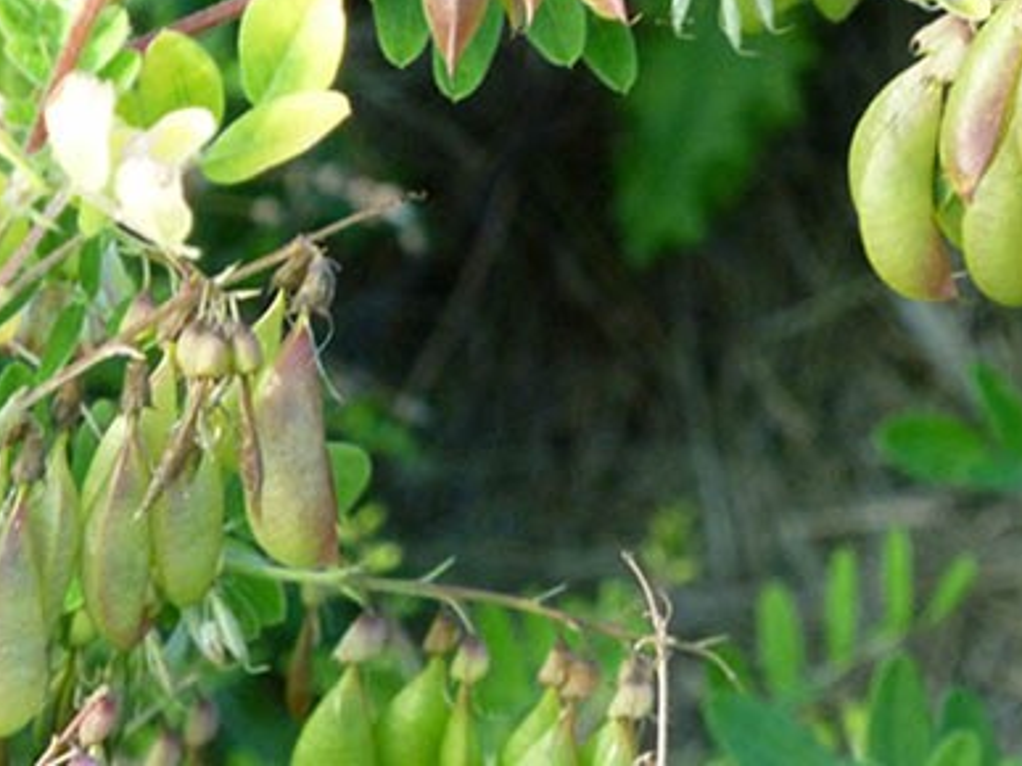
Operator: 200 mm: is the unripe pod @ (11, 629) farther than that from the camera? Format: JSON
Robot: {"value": true}
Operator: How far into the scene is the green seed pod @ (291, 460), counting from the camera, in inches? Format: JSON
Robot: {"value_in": 16.1}
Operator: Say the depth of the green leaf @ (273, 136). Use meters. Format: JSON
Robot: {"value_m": 0.390}
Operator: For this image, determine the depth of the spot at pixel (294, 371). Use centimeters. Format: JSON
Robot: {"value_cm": 40.7}
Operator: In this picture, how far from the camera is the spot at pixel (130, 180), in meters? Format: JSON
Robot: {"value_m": 0.365}
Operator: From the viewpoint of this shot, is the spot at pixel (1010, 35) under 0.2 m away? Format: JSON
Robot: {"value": false}
